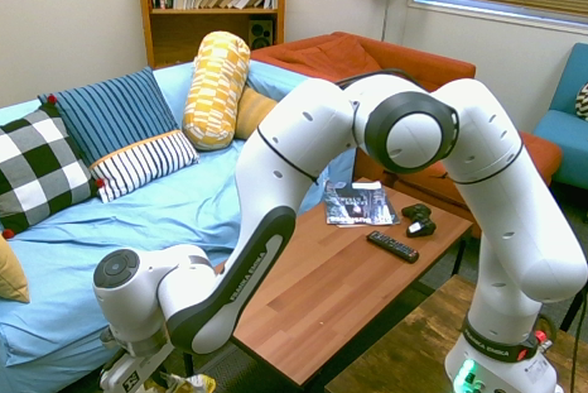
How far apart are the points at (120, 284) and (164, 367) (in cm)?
27.9
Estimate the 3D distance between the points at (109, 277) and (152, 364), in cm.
22.8
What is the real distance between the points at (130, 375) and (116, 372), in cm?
3.6
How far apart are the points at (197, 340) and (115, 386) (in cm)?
19.5
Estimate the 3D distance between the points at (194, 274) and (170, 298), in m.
0.05
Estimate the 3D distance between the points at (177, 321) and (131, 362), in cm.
16.7
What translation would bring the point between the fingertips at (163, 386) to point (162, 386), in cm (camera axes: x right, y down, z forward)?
0.3, -0.8, -2.5
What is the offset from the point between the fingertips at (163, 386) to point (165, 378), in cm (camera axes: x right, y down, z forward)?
1.0, -2.1, -2.4
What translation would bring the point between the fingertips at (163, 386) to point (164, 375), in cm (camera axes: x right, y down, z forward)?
0.9, -2.8, -3.1
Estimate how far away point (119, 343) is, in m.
0.79
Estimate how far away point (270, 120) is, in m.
0.67
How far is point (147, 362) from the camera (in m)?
0.84
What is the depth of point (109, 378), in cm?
78.5
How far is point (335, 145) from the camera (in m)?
0.67
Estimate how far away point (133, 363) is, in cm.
80.7
